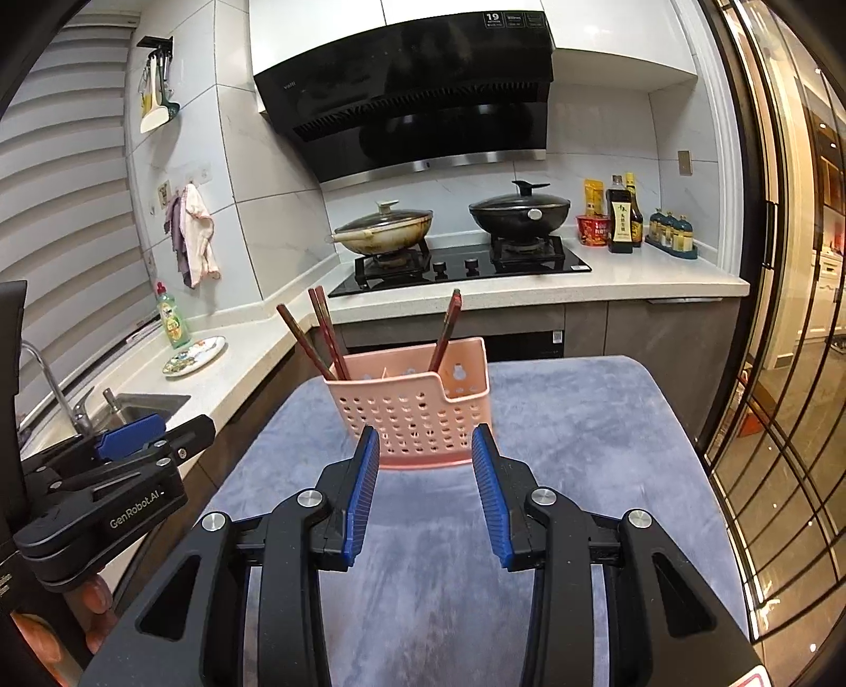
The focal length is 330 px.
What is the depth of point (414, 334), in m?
0.85
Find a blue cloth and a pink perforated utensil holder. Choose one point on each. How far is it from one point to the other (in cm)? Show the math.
Blue cloth: at (427, 609), depth ≈ 24.3 cm
Pink perforated utensil holder: at (424, 416), depth ≈ 37.4 cm
Offset across the image ≈ 17.2 cm
Depth offset = 37.4 - 24.3 = 13.1 cm
Straight-line distance = sqrt(offset across the image^2 + depth offset^2) = sqrt(17.2^2 + 13.1^2) = 21.6 cm
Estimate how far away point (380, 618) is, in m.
0.24
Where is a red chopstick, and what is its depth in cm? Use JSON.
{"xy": [283, 311], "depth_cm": 33.3}
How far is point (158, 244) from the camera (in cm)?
80.4
